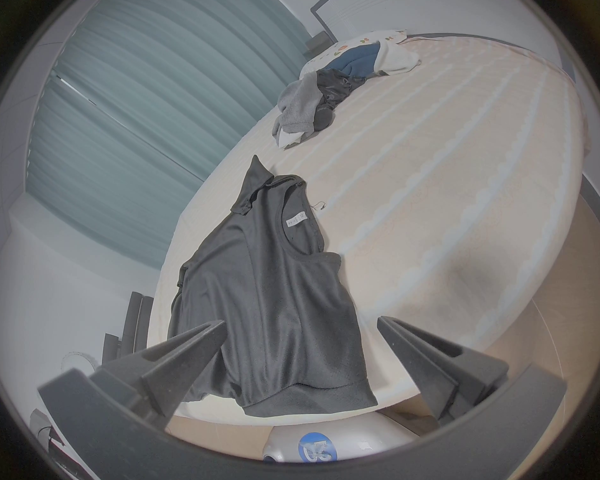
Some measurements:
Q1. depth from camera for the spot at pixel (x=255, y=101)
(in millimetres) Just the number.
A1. 1130

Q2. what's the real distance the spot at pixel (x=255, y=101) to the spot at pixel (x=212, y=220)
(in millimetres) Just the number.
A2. 1280

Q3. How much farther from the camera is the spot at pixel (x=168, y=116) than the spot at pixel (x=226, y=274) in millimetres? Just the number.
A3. 626

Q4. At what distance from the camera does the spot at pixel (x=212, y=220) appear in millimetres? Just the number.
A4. 530

